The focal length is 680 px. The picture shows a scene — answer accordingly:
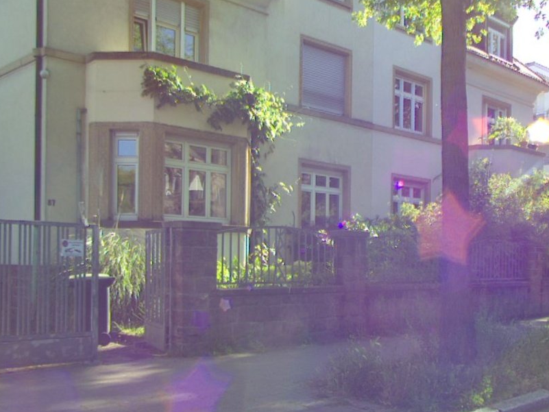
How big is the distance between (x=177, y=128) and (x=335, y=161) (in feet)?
20.7

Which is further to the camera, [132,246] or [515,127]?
[515,127]

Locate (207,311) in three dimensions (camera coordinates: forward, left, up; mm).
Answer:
(9410, 939, -1417)

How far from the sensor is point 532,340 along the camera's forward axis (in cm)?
893

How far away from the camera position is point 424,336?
8.75 metres

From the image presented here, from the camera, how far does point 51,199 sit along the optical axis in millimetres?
13192

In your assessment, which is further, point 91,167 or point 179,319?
point 91,167

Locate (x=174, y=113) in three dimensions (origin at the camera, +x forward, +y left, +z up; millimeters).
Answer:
(13819, 2011, 1772)

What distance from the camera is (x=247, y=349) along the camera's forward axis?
9555mm

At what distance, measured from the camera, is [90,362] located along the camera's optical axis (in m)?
8.21

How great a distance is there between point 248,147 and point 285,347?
677cm

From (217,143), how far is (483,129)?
1286 centimetres

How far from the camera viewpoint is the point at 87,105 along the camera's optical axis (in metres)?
13.8

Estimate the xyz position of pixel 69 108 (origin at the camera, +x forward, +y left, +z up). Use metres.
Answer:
(13.60, 4.04, 1.84)

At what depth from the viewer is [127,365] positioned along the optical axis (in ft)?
26.6

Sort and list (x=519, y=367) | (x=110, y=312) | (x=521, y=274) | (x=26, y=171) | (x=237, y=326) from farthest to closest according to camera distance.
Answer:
(x=521, y=274) → (x=26, y=171) → (x=110, y=312) → (x=237, y=326) → (x=519, y=367)

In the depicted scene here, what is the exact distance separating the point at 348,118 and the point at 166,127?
23.5 feet

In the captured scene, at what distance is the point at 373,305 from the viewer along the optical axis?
11.9m

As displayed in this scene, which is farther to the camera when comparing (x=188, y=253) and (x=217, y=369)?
(x=188, y=253)

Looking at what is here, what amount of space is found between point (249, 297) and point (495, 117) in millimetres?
18106

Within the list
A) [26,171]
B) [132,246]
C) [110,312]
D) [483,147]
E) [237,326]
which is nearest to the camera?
[237,326]

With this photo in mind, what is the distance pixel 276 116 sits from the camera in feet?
52.1

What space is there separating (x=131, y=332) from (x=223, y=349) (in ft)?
6.67
